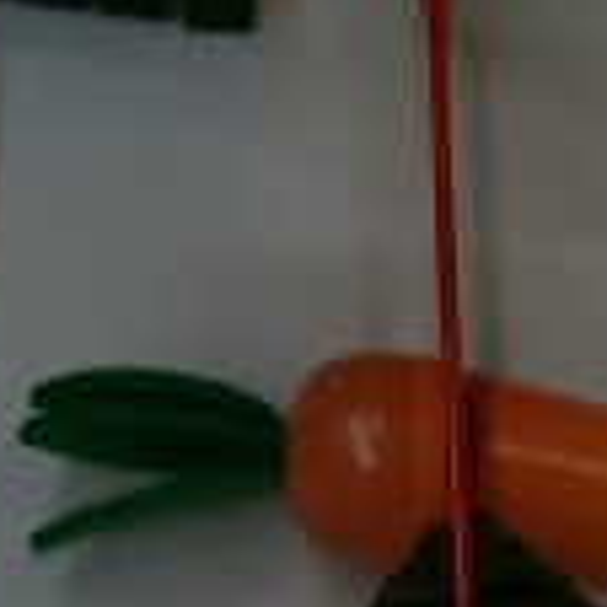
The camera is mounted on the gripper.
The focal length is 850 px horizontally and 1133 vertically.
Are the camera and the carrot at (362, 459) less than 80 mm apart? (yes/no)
No

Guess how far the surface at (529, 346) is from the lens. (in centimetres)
22.0 cm

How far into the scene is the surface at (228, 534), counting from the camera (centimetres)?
19.5 cm

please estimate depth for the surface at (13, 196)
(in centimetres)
22.4 cm

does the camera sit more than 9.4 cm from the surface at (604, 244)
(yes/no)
Yes

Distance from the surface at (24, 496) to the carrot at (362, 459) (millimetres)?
80 mm

